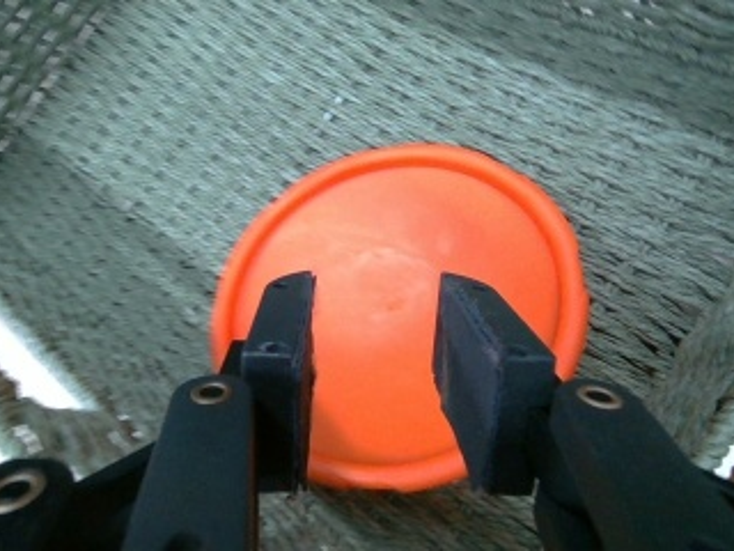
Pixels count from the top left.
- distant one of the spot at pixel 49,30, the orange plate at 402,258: spot at pixel 49,30
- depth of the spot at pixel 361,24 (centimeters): 26.7
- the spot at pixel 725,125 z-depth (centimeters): 21.3
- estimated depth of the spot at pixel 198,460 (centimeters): 5.5
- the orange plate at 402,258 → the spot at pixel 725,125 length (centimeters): 14.1
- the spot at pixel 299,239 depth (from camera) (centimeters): 22.0
